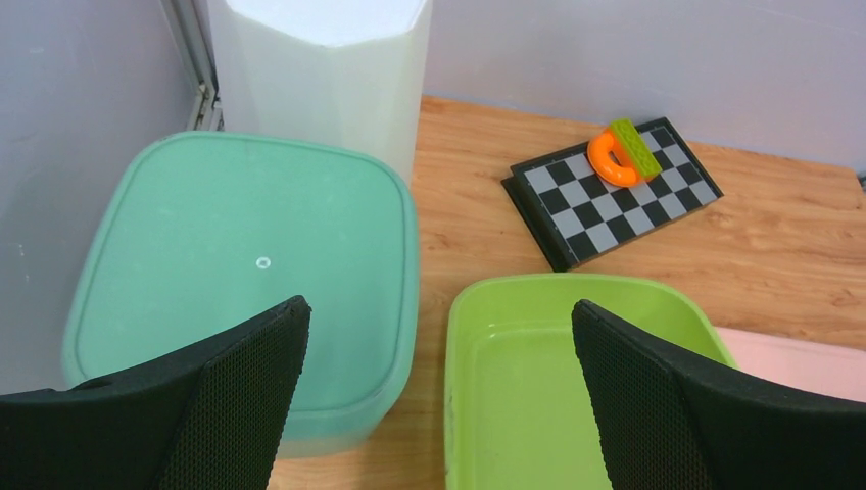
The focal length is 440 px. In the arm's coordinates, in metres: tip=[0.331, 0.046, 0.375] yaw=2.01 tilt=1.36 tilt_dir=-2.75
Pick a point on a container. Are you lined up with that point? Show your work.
Container: pixel (253, 219)
Spot straight below the gripper: (399, 370)
Error right in the picture: about -0.091 m
Error up in the picture: about 0.079 m
Picture right, in the arm's axes = (cos(yaw), sin(yaw)) = (cos(2.01), sin(2.01)) = (-0.425, 0.905)
Picture up, in the arm's axes = (-sin(yaw), cos(yaw)) = (-0.905, -0.425)
Move = error right * picture right + error up * picture up = -0.091 * (-0.425, 0.905) + 0.079 * (-0.905, -0.425) = (-0.033, -0.116) m
Goal = tip + move = (0.331, 0.046) + (-0.033, -0.116) = (0.298, -0.070) m
Length of the move = sqrt((-0.033)^2 + (-0.116)^2) = 0.121 m
Lined up (within 0.02 m)? 0.121 >= 0.02, so no
